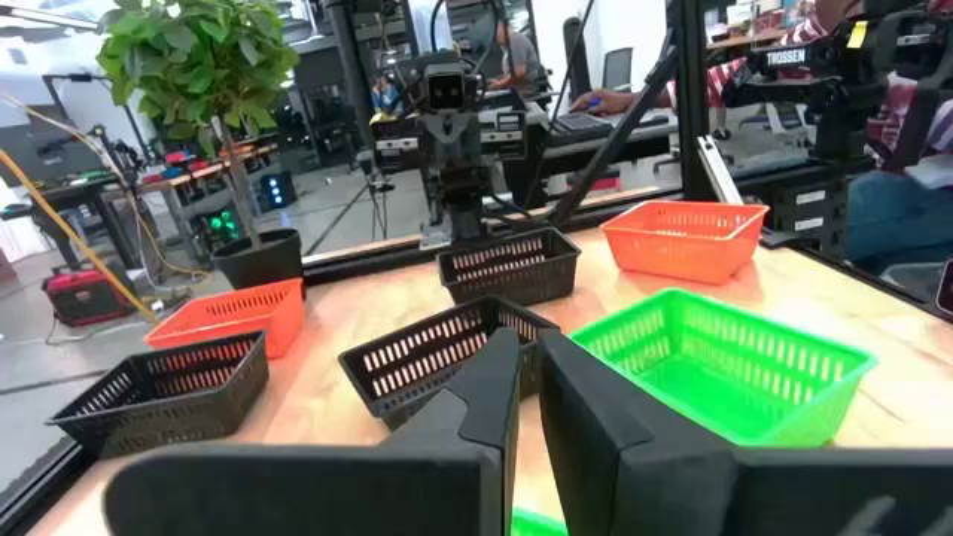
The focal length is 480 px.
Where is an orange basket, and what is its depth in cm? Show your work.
Location: (676, 238)
Opposite edges: (606, 236), (754, 245)
Apparent span = sqrt((754 - 606)^2 + (245 - 236)^2) = 148 px
Real span: about 16.0 cm
Depth = focal length * real span / apparent span = 480 * 16.0 / 148 = 51.9 cm
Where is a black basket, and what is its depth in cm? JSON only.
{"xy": [151, 387], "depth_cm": 49.5}
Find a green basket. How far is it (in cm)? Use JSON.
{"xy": [752, 377], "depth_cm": 34.5}
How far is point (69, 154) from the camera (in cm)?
371.2
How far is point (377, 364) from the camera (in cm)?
42.3
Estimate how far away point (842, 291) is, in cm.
45.2
